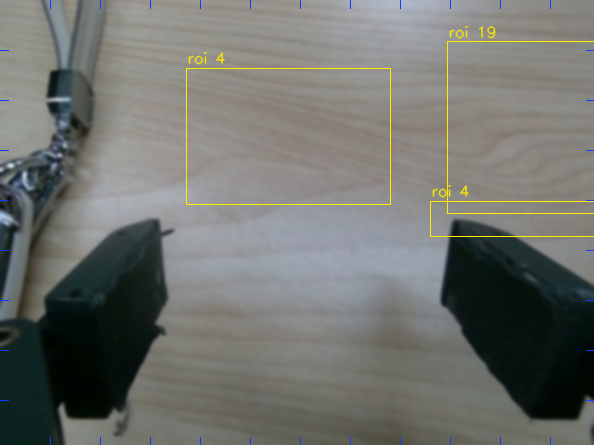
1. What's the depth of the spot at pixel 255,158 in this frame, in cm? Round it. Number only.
14
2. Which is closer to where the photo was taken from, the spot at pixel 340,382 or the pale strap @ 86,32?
spot at pixel 340,382
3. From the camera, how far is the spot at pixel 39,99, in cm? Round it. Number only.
15
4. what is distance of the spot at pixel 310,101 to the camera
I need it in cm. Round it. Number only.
15
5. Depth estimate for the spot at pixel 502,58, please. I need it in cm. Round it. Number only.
15
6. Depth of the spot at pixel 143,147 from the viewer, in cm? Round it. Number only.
14
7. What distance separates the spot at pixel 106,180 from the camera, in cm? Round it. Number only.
14
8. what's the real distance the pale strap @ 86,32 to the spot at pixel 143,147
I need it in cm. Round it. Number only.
5
